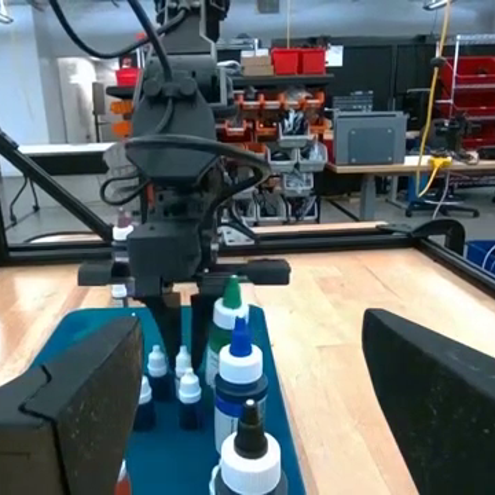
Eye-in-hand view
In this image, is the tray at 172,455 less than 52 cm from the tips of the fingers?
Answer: Yes
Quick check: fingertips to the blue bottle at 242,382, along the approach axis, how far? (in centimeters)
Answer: 13.0
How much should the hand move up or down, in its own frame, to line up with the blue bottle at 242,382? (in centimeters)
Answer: down: 11.6
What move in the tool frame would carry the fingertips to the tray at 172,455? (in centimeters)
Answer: left: 4.1, down: 20.8 and forward: 16.3
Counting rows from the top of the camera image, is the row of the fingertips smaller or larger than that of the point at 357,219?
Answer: Larger
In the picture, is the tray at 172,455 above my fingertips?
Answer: No
